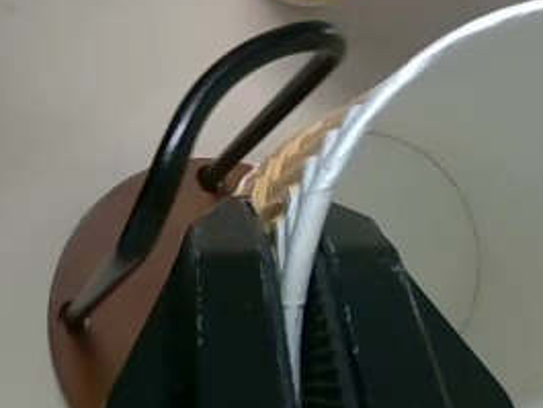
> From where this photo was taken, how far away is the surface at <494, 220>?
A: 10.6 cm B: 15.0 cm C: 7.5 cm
B
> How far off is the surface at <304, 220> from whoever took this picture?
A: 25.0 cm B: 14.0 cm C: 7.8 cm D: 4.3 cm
C
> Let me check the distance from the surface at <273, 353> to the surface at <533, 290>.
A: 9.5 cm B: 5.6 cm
A
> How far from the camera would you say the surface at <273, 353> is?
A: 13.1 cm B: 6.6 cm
B
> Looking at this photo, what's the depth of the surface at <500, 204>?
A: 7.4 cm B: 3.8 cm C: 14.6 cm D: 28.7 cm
C
